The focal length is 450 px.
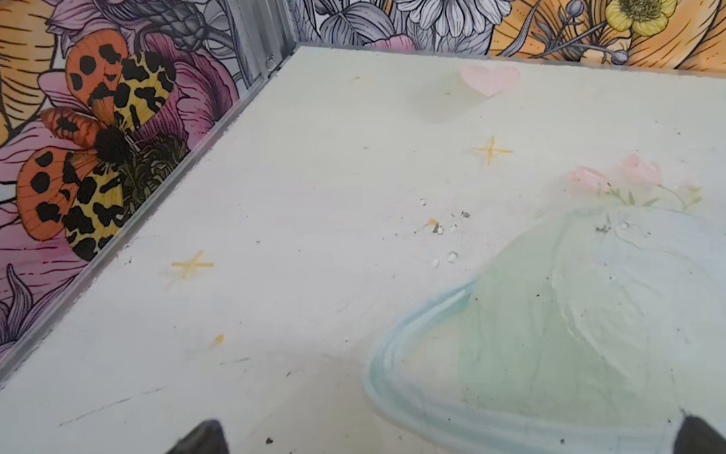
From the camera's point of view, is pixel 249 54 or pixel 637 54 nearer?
pixel 637 54

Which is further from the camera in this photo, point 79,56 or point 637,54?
point 637,54

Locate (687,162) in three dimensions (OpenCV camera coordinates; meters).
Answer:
(0.218, -0.040, 0.266)

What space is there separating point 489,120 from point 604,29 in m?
0.16

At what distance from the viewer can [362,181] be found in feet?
1.00

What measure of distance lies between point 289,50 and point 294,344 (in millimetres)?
346

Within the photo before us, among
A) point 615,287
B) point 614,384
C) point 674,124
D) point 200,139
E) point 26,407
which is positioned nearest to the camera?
point 614,384

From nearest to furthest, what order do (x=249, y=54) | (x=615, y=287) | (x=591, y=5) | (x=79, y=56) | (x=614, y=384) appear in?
(x=614, y=384) < (x=615, y=287) < (x=79, y=56) < (x=591, y=5) < (x=249, y=54)

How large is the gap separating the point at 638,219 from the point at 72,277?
1.211 ft

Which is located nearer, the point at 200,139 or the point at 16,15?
the point at 16,15

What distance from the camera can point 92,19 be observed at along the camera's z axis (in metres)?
0.33

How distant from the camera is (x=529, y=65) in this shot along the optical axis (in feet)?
1.21

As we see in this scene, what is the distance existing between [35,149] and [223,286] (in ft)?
0.49

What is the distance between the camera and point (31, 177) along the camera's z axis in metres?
0.32

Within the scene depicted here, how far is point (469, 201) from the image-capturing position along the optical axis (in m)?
0.28

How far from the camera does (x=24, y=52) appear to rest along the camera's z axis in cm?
29.9

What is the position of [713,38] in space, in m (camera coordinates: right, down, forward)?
(0.309, -0.156, 0.337)

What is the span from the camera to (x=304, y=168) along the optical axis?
0.32 meters

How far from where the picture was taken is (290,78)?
16.09 inches

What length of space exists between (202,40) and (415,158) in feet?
0.77

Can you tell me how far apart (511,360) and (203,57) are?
14.31 inches

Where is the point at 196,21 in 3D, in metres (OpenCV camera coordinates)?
(-0.137, -0.166, 0.414)

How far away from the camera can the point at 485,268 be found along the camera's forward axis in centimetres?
24.2
